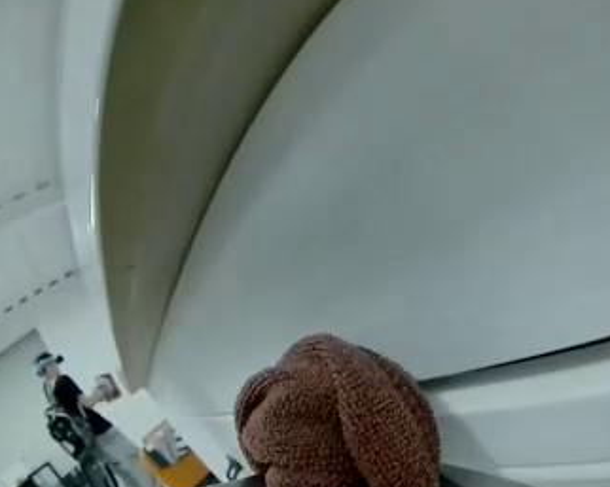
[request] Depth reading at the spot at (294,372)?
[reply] roughly 7.9 centimeters
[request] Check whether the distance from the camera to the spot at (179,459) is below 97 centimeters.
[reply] no
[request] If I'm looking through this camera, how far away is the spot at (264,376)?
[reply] roughly 8.3 centimeters
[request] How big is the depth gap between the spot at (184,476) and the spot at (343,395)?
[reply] roughly 131.5 centimeters
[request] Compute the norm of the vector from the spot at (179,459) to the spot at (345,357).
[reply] roughly 201.9 centimeters
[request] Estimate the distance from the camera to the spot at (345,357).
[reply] roughly 7.6 centimeters
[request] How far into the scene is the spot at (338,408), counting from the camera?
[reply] roughly 6.8 centimeters
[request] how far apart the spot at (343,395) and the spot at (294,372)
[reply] roughly 1.8 centimeters
